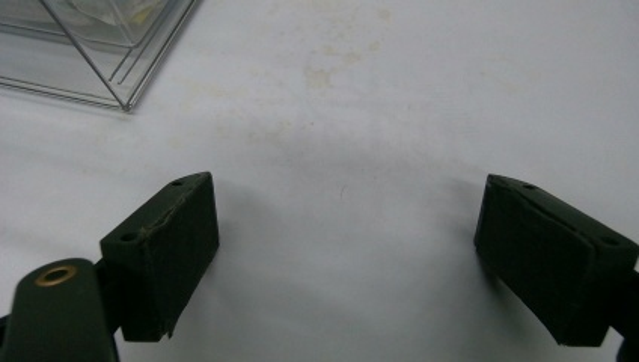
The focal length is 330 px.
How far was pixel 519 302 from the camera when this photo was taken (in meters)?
0.095

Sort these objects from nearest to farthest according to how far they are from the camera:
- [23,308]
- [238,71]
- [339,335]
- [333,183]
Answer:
[23,308] → [339,335] → [333,183] → [238,71]

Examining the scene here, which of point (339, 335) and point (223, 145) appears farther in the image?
point (223, 145)

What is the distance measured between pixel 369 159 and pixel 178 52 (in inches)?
3.69

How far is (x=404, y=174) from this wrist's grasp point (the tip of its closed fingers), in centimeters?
2.3

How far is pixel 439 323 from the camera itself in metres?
0.093

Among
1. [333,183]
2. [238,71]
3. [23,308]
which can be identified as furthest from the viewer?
[238,71]

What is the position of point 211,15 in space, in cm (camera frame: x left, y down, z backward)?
(4.9, -7.6, -14.9)

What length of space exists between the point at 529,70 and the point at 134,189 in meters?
0.161

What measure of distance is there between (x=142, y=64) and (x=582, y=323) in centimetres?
16.1

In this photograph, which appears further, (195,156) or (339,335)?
(195,156)

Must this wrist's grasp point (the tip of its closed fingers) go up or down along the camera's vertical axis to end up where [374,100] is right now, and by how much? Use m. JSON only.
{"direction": "up", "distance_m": 0.038}

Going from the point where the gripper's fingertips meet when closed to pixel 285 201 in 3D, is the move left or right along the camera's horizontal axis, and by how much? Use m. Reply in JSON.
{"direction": "left", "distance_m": 0.020}

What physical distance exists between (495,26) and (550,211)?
0.116 m

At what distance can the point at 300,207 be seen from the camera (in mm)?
108

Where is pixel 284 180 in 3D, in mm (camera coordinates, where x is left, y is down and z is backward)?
(12, 0, -113)

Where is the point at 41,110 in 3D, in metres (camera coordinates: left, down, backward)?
(0.106, -0.027, -0.124)

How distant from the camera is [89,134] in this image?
0.393 ft

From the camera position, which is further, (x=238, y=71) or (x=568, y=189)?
(x=238, y=71)

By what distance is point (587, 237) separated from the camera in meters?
0.061

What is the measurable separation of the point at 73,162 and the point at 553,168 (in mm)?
171

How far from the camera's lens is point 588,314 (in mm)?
62

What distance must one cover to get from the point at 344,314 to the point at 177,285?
0.048m

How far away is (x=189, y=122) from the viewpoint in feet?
0.403

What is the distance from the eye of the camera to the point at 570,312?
0.206 ft

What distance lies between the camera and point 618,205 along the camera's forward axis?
0.361 feet

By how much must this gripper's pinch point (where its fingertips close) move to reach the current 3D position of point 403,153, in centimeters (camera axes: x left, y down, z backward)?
(-2.2, -1.6, -0.6)
